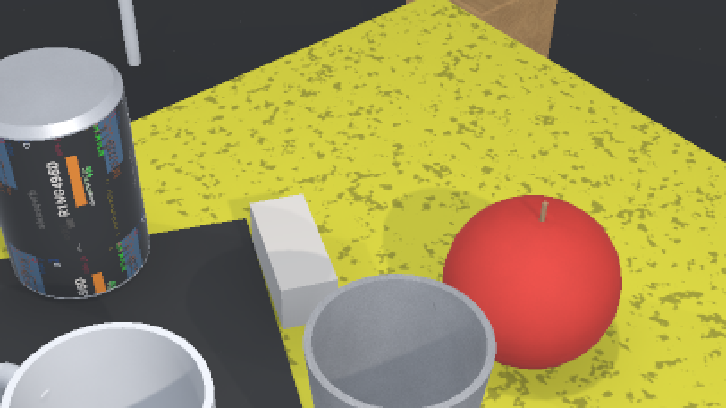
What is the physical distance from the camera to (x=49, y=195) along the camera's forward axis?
0.501 meters

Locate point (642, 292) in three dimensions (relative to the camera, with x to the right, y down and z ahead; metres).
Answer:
(0.147, 0.047, 0.563)

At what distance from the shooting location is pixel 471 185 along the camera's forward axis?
63.0 cm

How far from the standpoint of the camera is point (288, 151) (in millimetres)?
652

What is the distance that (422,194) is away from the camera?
0.623 meters

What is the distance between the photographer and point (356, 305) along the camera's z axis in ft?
1.357

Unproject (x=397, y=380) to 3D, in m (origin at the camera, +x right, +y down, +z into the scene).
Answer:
(0.015, 0.074, 0.442)

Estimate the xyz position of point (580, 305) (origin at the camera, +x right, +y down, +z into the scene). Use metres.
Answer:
(0.097, 0.045, 0.474)

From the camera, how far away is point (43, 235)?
0.517 m

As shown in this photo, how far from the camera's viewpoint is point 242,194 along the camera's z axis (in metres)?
0.620

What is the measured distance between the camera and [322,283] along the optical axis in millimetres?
526

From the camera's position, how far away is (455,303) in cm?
40.7
